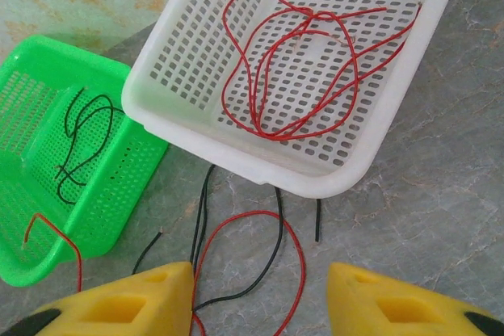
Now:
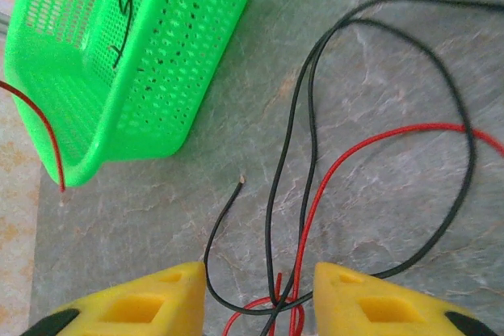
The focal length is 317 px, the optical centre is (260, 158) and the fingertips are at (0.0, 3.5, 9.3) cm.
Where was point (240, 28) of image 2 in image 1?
[160, 166]
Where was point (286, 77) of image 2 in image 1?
[189, 204]
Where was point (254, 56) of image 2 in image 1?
[168, 187]
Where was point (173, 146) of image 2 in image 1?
[106, 248]
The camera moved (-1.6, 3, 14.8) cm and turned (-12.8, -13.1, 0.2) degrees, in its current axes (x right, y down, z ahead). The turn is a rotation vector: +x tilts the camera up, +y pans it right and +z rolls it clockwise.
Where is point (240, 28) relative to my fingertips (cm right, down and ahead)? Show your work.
Same point in image 1: (160, 166)
Lens distortion: small
Without the rotation = (160, 166) rotated by (12.8, 13.1, -0.2) degrees = (235, 95)
Parallax in y = 95 - 28 = 67 px
Pixels from centre = 95 - 158 = -63 px
Depth = (focal length × move down - pixels from centre × move ahead) / parallax = (317 × 3 - (-63) × 14.8) / 67 = (951 - (-932.4)) / 67 = 1883.4 / 67 = 28.1 cm
Right of the camera = (x - centre x) × depth / focal length = (240 - 260) × 28.1 / 317 = -1.8 cm
Down from the camera = (y - centre y) × depth / focal length = (28 - 158) × 28.1 / 317 = -11.5 cm
Offset = (right, down, depth) - fingertips = (-1.8, -11.5, 28.1) - (0.0, 3.5, 9.3) = (-1.8, -15.0, 18.8) cm
Between the fingers? no
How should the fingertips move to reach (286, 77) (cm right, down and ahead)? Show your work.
Same point in image 1: (189, 204)
Lens distortion: small
Without the rotation = (189, 204) rotated by (12.8, 13.1, -0.2) degrees = (263, 132)
Parallax in y = 132 - 77 = 55 px
Pixels from centre = 132 - 158 = -26 px
Depth = (focal length × move down - pixels from centre × move ahead) / parallax = (317 × 3 - (-26) × 14.8) / 55 = (951 - (-384.8)) / 55 = 1335.8 / 55 = 24.3 cm
Right of the camera = (x - centre x) × depth / focal length = (286 - 260) × 24.3 / 317 = 2.0 cm
Down from the camera = (y - centre y) × depth / focal length = (77 - 158) × 24.3 / 317 = -6.2 cm
Offset = (right, down, depth) - fingertips = (2.0, -6.2, 24.3) - (0.0, 3.5, 9.3) = (2.0, -9.7, 15.0) cm
Between the fingers? no
